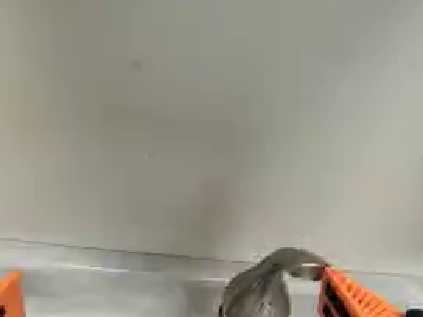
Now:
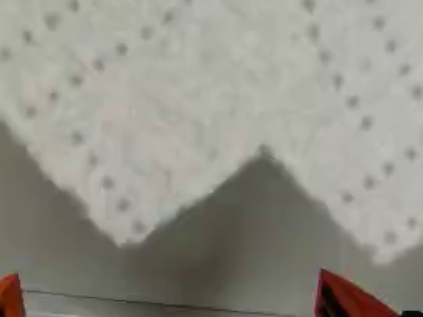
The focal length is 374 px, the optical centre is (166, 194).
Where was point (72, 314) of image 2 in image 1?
[69, 263]
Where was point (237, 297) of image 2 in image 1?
[235, 246]
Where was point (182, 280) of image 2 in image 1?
[179, 228]
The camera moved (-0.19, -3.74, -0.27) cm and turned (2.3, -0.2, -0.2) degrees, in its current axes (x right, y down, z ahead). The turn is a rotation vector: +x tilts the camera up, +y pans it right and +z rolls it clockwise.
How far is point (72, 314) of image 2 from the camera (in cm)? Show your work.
In image 1: (69, 263)
Lens distortion: small
Without the rotation = (69, 263) rotated by (-2.3, 0.2, 0.2) degrees = (69, 278)
Shift in y = 278 − 314 = -36 px
Pixels from centre = 278 − 194 = 84 px
Depth = (focal length × move down − pixels from centre × move ahead) / shift = (374 × (-3.74) − 84 × (-0.27)) / (-36) = (-1398.76 − (-22.68)) / (-36) = -1376.08 / (-36) = 38.2 cm
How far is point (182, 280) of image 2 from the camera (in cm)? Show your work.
In image 1: (179, 228)
Lens distortion: small
Without the rotation = (179, 228) rotated by (-2.3, 0.2, 0.2) degrees = (180, 243)
Shift in y = 243 − 280 = -37 px
Pixels from centre = 243 − 194 = 49 px
Depth = (focal length × move down − pixels from centre × move ahead) / shift = (374 × (-3.74) − 49 × (-0.27)) / (-37) = (-1398.76 − (-13.23)) / (-37) = -1385.53 / (-37) = 37.4 cm
